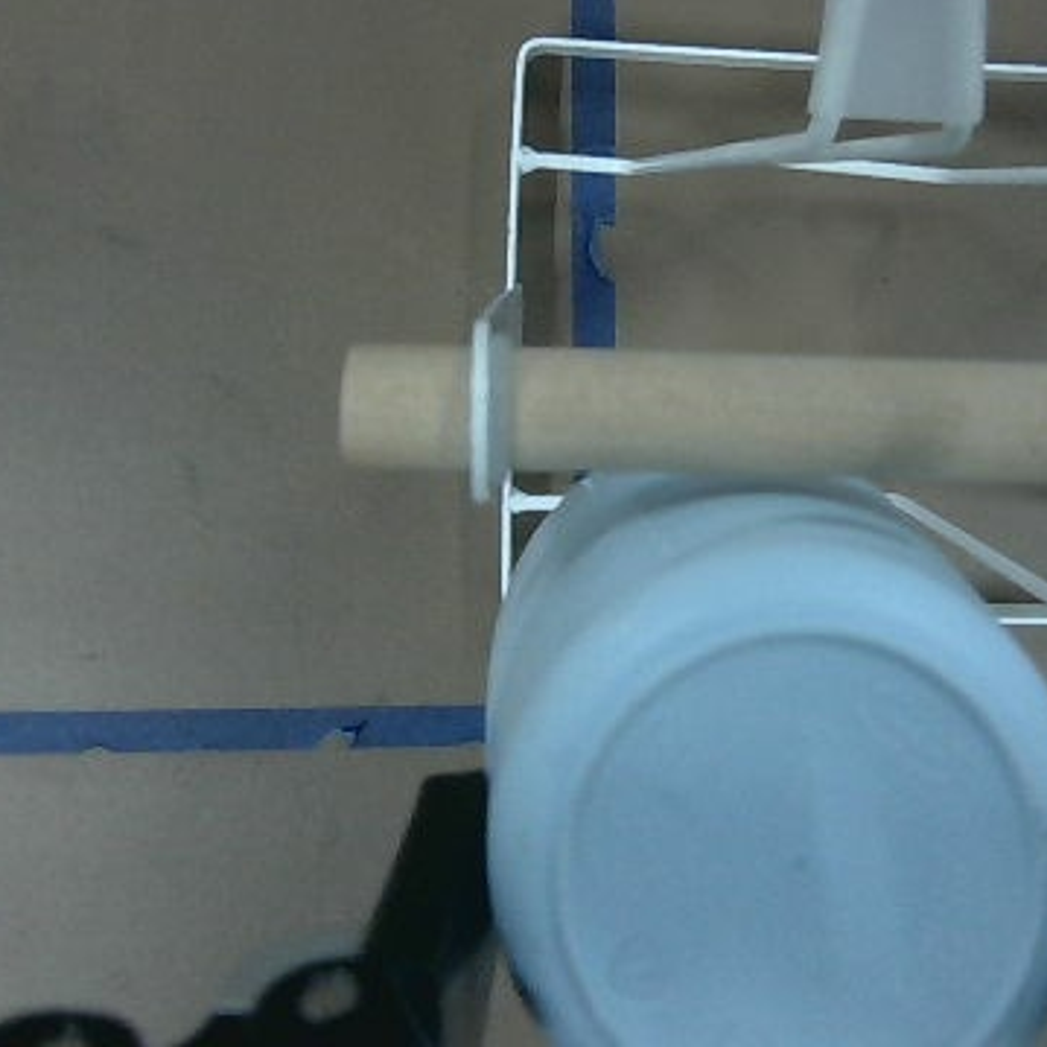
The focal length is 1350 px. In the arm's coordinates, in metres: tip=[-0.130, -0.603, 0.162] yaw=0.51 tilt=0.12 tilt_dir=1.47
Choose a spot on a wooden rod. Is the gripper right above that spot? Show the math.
Wooden rod: pixel (678, 412)
Going straight down, the gripper lands at: (770, 845)
Gap right in the image ~ -0.011 m
Gap up in the image ~ 0.052 m
Image right, in the arm's axes = (cos(yaw), sin(yaw)) = (cos(0.51), sin(0.51)) = (0.873, 0.488)
Image up, in the arm's axes = (-sin(yaw), cos(yaw)) = (-0.488, 0.873)
Move = gap right * image right + gap up * image up = -0.011 * (0.873, 0.488) + 0.052 * (-0.488, 0.873) = (-0.035, 0.040) m
Goal = tip + move = (-0.130, -0.603) + (-0.035, 0.040) = (-0.165, -0.563) m
Distance to move = sqrt((-0.035)**2 + 0.040**2) = 0.053 m
Lined up (within 0.02 m)? 0.053 >= 0.02, so no
